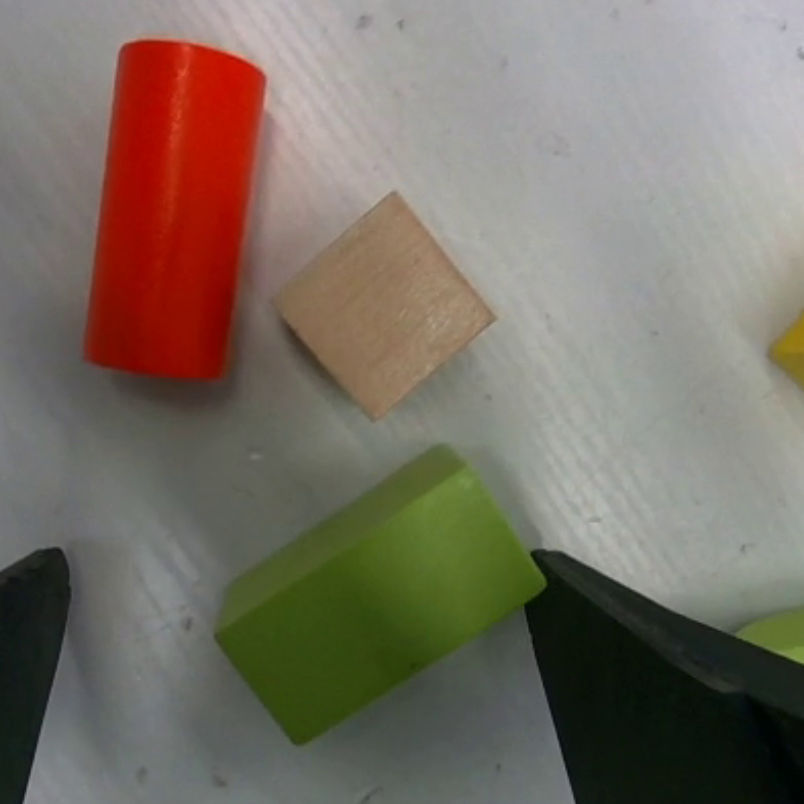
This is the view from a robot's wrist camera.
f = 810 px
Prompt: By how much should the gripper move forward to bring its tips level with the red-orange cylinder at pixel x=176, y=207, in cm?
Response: around 3 cm

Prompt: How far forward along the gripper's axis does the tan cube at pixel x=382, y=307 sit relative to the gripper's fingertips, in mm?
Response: around 17 mm

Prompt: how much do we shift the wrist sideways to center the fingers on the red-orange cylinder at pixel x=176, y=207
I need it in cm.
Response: left by 2 cm

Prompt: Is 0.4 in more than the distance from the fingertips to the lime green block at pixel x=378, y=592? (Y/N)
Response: N

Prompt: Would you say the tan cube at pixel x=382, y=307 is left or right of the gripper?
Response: right

